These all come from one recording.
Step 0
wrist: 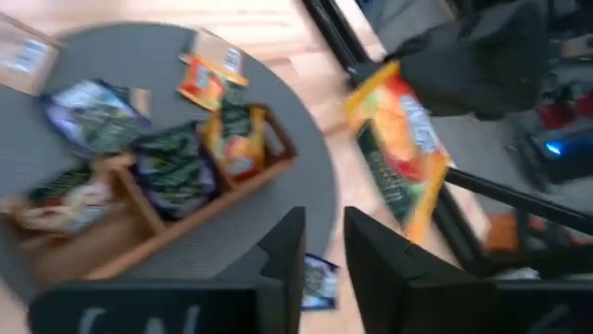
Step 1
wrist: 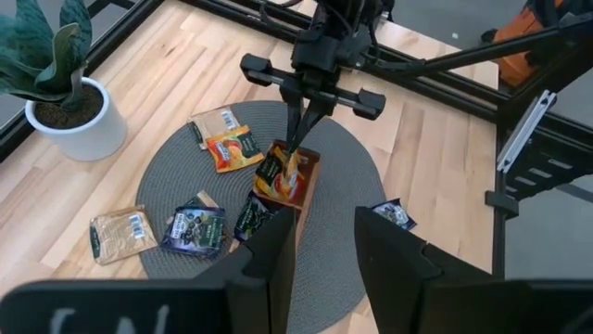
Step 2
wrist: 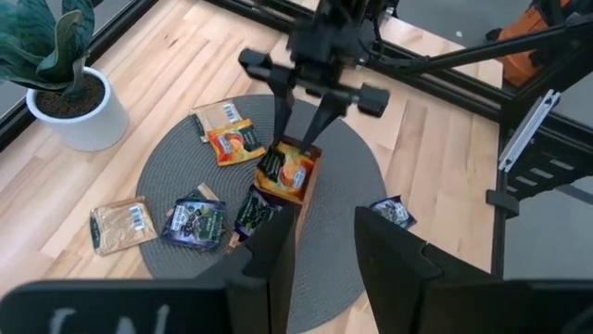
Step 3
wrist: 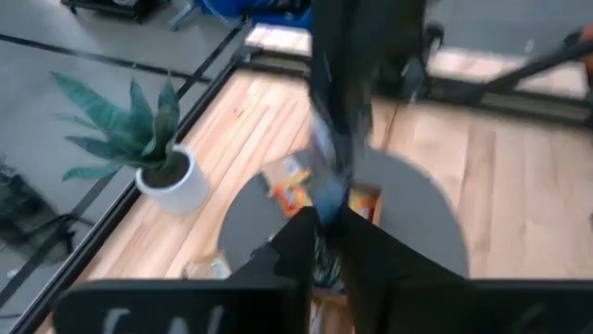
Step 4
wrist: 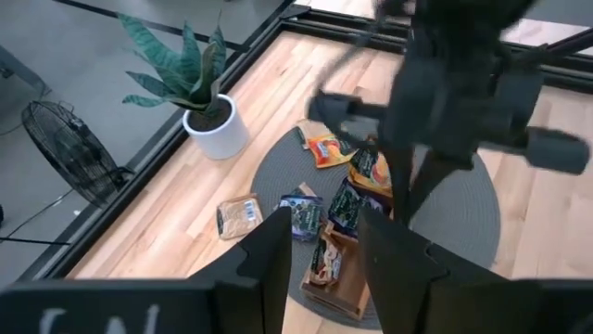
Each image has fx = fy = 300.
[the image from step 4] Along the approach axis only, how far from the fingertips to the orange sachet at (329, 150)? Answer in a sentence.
For the fingertips to be even with the orange sachet at (329, 150), the arm must advance 15.6 inches.
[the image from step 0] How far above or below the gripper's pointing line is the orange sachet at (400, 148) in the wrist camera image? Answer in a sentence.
The up/down move of the end effector in its own frame that lines it up with the orange sachet at (400, 148) is 0.6 inches up.
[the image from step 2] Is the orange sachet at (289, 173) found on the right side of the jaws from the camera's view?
no
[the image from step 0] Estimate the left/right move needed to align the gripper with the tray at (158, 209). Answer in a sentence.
Lining my fingers up with the tray at (158, 209) takes a sideways move of 5.4 inches left.
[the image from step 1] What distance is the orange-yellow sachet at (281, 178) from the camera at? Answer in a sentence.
From where the picture was taken, the orange-yellow sachet at (281, 178) is about 16.4 inches away.
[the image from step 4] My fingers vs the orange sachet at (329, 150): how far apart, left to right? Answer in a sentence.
Lining my fingers up with the orange sachet at (329, 150) takes a sideways move of 1.6 inches right.
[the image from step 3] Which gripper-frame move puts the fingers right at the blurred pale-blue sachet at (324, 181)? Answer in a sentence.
To land the fingertips on the blurred pale-blue sachet at (324, 181), translate the gripper 0.1 inches left, 0.8 inches up and 0.5 inches back.
